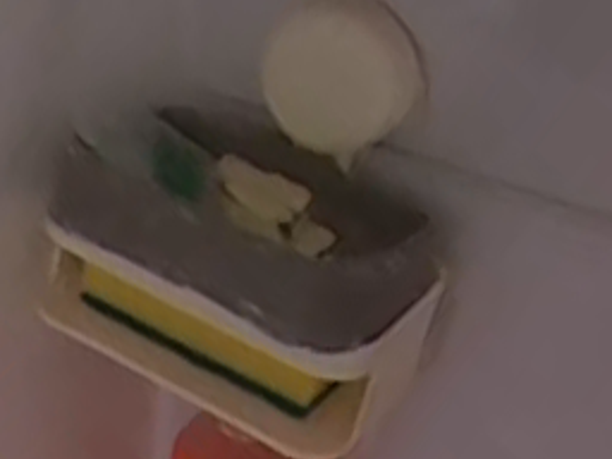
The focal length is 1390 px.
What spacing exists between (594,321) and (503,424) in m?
0.066

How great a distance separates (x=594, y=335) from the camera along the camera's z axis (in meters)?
0.522

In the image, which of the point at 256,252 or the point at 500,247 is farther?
the point at 500,247

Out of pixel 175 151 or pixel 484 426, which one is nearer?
pixel 175 151

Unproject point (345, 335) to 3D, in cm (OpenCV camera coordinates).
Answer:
(1.2, 3.4, 43.8)

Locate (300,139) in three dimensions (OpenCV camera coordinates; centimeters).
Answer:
(-0.2, -3.3, 51.4)

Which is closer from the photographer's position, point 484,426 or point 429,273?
point 429,273

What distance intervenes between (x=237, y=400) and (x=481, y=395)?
0.118m

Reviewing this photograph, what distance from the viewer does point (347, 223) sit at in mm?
513

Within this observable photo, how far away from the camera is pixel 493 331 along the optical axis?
54.7 cm

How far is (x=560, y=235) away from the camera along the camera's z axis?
508mm

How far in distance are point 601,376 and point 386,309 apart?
0.118m

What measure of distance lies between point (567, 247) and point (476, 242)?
38 mm

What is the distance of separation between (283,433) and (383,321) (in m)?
0.063

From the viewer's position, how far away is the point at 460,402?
1.859ft

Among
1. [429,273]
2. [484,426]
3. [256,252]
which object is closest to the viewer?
[256,252]

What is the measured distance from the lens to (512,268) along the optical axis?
1.738ft

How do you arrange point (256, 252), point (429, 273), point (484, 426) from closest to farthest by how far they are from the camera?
point (256, 252), point (429, 273), point (484, 426)

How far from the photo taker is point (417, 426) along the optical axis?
22.74 inches

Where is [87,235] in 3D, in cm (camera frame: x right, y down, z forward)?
(-7.5, 0.2, 47.2)

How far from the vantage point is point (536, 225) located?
0.512 metres

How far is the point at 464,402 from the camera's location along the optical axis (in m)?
0.565

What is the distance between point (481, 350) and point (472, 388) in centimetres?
1.8
